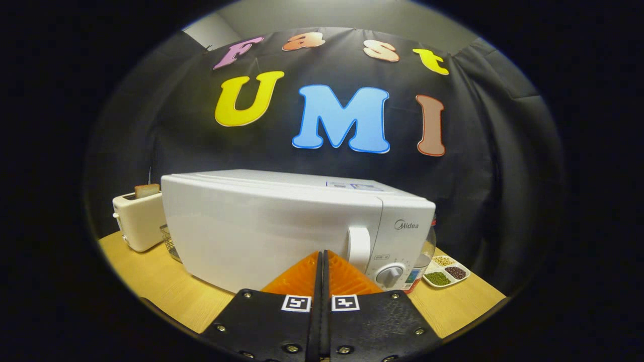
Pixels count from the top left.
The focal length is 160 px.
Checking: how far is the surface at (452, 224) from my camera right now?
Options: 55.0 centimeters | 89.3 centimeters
55.0 centimeters
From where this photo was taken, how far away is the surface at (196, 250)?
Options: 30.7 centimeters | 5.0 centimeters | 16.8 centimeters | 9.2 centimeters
16.8 centimeters
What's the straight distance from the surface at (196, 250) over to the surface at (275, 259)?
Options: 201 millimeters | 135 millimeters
135 millimeters
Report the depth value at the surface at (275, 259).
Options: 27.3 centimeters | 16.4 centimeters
16.4 centimeters
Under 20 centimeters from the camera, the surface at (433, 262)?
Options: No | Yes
No
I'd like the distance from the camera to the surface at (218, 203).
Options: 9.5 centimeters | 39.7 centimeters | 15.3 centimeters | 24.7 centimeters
15.3 centimeters
